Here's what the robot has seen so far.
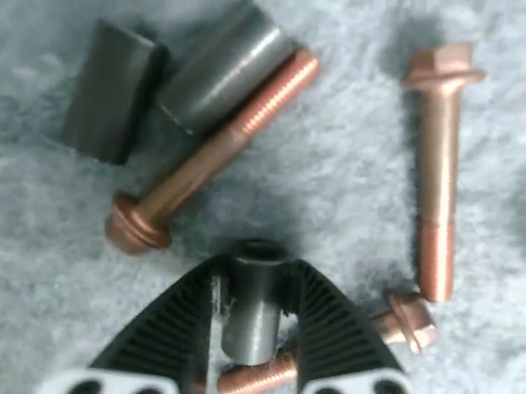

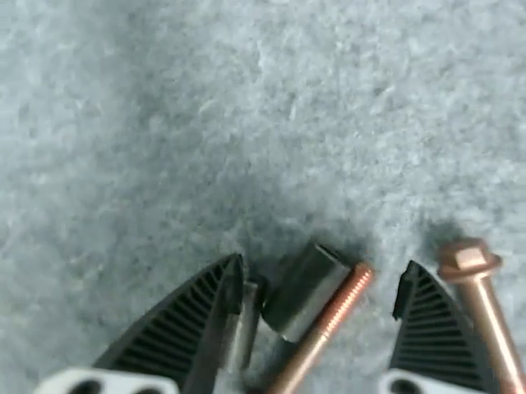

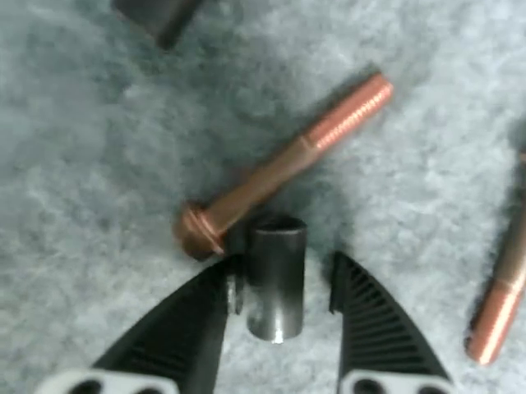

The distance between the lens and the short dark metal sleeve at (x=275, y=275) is 10.3 centimetres.
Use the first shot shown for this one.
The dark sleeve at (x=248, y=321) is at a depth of 10.9 centimetres.
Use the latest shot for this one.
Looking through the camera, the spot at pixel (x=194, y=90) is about 10.7 centimetres away.
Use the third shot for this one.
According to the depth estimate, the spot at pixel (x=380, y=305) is 10.0 centimetres from the camera.
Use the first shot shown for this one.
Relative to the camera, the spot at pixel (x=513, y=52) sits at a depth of 10.6 centimetres.
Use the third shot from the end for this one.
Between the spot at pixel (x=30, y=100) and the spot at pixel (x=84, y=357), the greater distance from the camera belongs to the spot at pixel (x=84, y=357).
